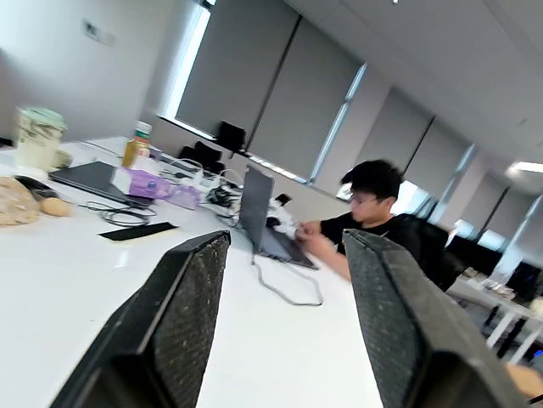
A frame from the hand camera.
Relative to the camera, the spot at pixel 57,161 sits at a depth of 69.9 cm.
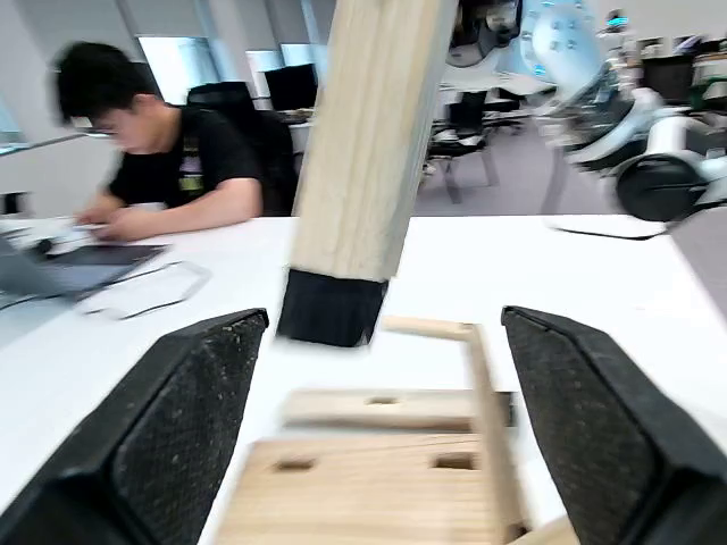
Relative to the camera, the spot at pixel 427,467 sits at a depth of 27.9 cm.
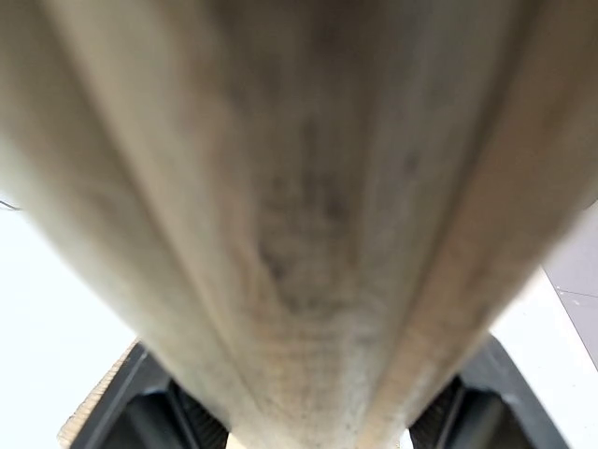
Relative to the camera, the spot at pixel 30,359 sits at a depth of 26.9 cm.
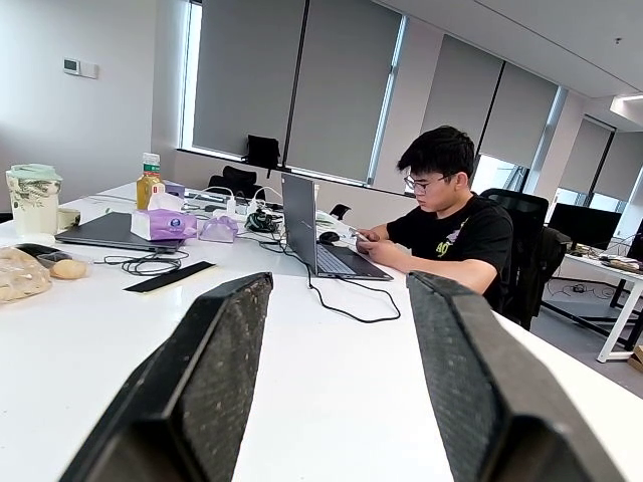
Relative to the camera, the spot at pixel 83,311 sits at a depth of 43.1 cm.
